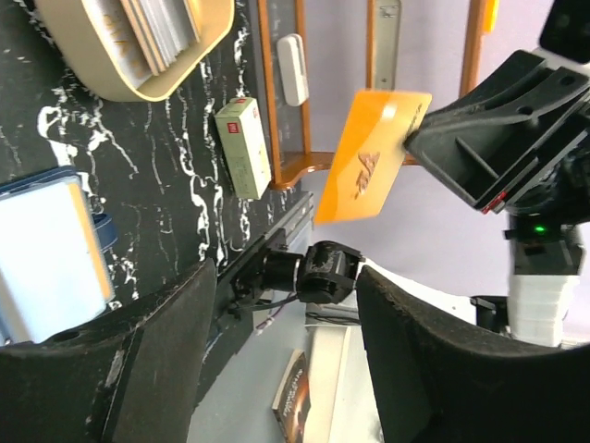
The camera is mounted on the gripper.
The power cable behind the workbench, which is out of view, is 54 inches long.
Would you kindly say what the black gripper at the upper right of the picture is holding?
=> It is holding an orange card.
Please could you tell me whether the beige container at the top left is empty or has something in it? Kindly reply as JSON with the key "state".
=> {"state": "has something in it"}
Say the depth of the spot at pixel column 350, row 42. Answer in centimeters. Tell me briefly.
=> It's about 66.5 cm away.
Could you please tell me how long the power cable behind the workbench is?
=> The power cable behind the workbench is 54 inches long.
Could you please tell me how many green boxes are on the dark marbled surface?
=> One green box
